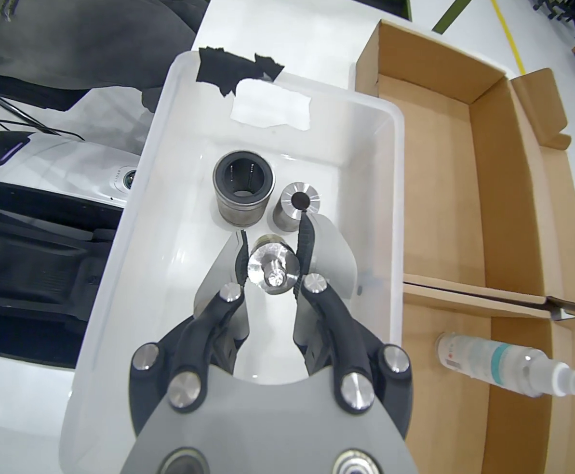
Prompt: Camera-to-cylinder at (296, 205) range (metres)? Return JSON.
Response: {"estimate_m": 0.22}

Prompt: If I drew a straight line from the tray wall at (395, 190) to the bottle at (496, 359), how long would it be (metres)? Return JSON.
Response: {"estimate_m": 0.18}

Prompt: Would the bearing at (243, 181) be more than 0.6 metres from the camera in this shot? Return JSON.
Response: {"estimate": false}

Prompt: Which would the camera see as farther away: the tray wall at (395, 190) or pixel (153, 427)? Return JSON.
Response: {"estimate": "tray wall at (395, 190)"}

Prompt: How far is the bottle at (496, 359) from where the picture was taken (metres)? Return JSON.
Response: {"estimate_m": 0.20}

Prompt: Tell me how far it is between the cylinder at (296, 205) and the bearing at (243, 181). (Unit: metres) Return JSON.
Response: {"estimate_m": 0.06}

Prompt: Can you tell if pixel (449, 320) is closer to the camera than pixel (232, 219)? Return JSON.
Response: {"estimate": false}

